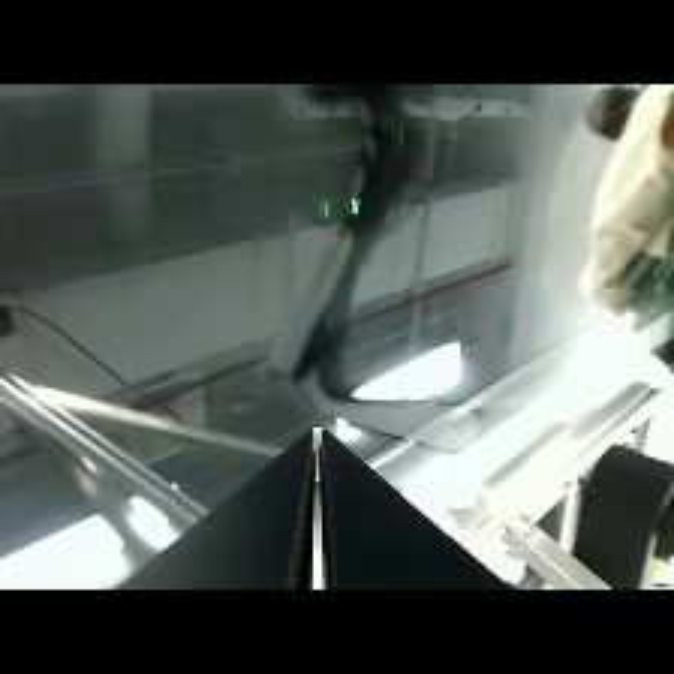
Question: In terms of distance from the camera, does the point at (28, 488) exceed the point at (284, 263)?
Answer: no

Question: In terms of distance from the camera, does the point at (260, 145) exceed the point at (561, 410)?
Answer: no

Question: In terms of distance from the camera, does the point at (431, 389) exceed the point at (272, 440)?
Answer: yes

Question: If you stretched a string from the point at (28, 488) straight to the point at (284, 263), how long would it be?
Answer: 15.0 cm

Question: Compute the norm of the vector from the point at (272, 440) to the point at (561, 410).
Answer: 36.3 cm

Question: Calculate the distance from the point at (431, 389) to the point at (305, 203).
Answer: 19.7 cm

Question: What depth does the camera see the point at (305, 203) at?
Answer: 34.3 cm

